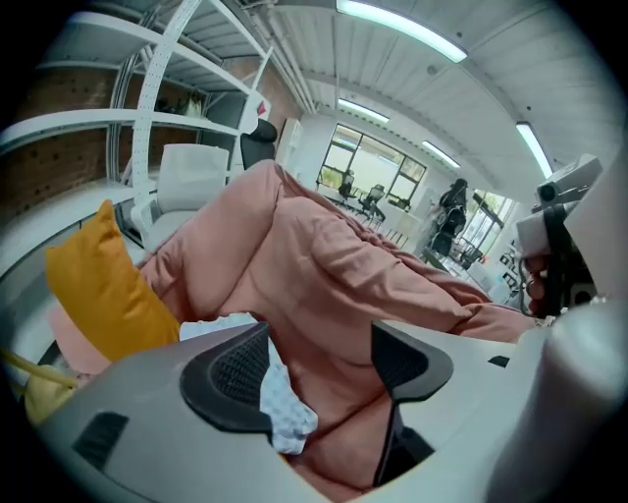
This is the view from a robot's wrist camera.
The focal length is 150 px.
**Question:** Is the distance from the camera to the point at (298,290) smaller than the distance from the camera to the point at (252,179)? Reply YES or NO.
**Answer:** YES

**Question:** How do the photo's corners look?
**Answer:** Dark, from the fisheye lens

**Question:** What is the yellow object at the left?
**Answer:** Pillow

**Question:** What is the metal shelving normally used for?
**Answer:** Storing things

**Question:** How much distance lies between the point at (329,222) and the pink seat at (325,264), point to point?
**Answer:** I get 7.5 centimeters.

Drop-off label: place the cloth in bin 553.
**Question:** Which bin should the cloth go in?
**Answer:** The cloth should go in bin 553.

**Question:** Which one is farther, camera-wise: the point at (354,188) or the pink seat at (325,264)?
**Answer:** That's the point at (354,188).

